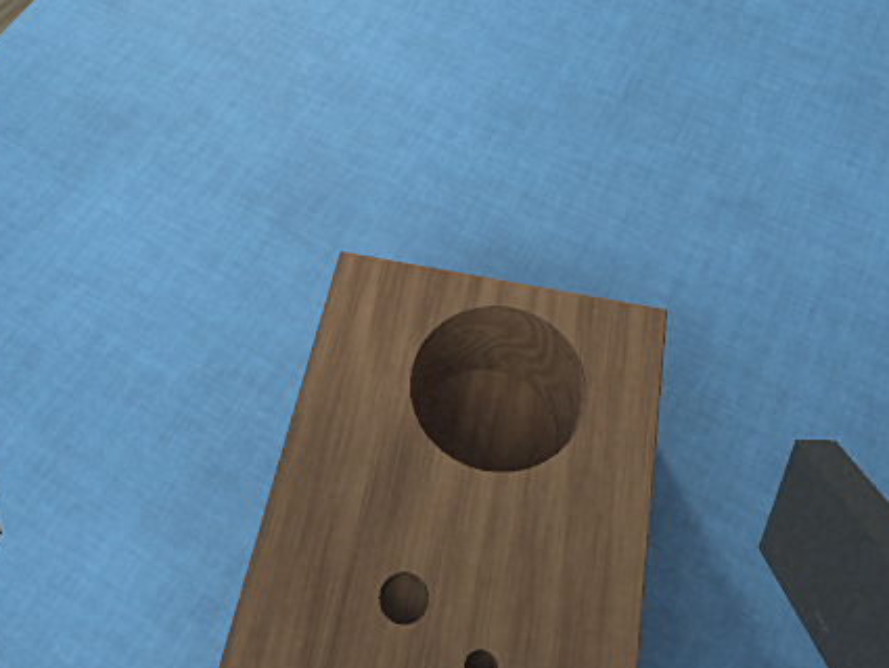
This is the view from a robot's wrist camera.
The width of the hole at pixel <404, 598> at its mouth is 0.009 metres.
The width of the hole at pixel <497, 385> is 0.035 metres.
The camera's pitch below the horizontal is 66 deg.
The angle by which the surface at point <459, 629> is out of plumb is 90 deg.
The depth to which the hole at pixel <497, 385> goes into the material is 0.036 metres.
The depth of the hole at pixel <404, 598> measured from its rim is 0.008 metres.
